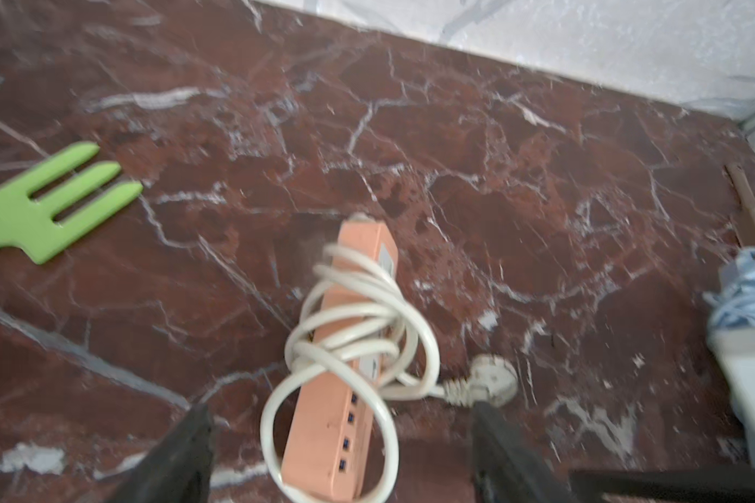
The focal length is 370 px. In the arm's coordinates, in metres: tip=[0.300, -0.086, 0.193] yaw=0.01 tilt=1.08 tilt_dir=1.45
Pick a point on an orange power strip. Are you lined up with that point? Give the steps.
Orange power strip: at (325, 451)
Going straight down, the gripper lands at: (281, 453)
Gap right in the picture ≈ 0.023 m
Gap up in the picture ≈ 0.001 m
Picture right, in the arm's axes = (cos(yaw), sin(yaw)) = (cos(0.01), sin(0.01)) = (1.000, 0.010)
Picture up, in the arm's axes = (-sin(yaw), cos(yaw)) = (-0.010, 1.000)
Move = gap right × picture right + gap up × picture up = 0.023 × (1.000, 0.010) + 0.001 × (-0.010, 1.000) = (0.023, 0.001) m
Goal = tip + move = (0.300, -0.086) + (0.023, 0.001) = (0.323, -0.085) m
Distance to move = √(0.023² + 0.001²) = 0.023 m
Lined up (within 0.02 m)? 0.023 ≥ 0.02, so no
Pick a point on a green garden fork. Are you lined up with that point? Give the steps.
Green garden fork: at (21, 224)
Going straight down, the gripper lands at: (281, 453)
Gap right in the picture ≈ -0.198 m
Gap up in the picture ≈ 0.132 m
Picture right, in the arm's axes = (cos(yaw), sin(yaw)) = (cos(0.01), sin(0.01)) = (1.000, 0.010)
Picture up, in the arm's axes = (-sin(yaw), cos(yaw)) = (-0.010, 1.000)
Move = gap right × picture right + gap up × picture up = -0.198 × (1.000, 0.010) + 0.132 × (-0.010, 1.000) = (-0.199, 0.130) m
Goal = tip + move = (0.300, -0.086) + (-0.199, 0.130) = (0.101, 0.044) m
Distance to move = √((-0.199)² + 0.130²) = 0.238 m
Lined up (within 0.02 m)? 0.238 ≥ 0.02, so no
